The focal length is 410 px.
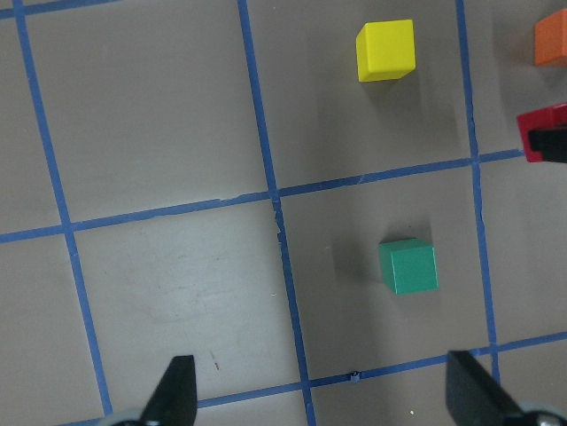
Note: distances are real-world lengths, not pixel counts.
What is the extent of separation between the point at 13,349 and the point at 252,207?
0.33 m

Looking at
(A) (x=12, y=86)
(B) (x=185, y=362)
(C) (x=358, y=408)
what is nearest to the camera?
(B) (x=185, y=362)

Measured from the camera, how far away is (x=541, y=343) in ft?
1.71

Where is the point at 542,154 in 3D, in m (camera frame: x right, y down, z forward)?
(0.218, -0.051, 0.349)

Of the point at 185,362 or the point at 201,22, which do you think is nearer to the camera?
the point at 185,362

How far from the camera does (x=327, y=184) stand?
1.581 ft

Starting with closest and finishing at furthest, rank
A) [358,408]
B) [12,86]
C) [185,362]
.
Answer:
1. [185,362]
2. [12,86]
3. [358,408]

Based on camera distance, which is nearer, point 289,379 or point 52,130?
point 52,130

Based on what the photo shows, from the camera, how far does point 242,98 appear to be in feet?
1.53

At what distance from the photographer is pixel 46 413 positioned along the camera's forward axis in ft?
1.62

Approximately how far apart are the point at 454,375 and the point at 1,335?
527 mm

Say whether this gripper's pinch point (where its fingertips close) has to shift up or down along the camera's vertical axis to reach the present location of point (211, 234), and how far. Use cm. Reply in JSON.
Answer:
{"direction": "up", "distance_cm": 3.4}

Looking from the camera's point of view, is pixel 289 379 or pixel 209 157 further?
pixel 289 379

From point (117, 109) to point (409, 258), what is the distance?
14.26 inches

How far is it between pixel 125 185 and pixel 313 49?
0.862 feet

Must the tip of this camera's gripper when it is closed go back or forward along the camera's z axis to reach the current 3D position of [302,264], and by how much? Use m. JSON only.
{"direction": "forward", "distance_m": 0.331}

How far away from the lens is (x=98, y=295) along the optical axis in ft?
1.58

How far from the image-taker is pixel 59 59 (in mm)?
449

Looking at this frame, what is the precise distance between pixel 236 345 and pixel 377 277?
19.0 centimetres

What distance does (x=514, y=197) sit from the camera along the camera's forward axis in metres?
0.50

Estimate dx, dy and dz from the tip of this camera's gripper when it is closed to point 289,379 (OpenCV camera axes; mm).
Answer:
(-8, 145, 346)

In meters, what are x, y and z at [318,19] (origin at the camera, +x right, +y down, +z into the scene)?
(0.037, -0.218, 0.460)

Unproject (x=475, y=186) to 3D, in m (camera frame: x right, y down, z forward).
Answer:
(0.227, -0.033, 0.493)

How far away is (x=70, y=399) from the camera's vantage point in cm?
49.3

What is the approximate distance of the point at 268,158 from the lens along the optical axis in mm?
475

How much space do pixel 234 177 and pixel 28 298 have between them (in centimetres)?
27.8

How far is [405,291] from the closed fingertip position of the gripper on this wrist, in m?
0.31
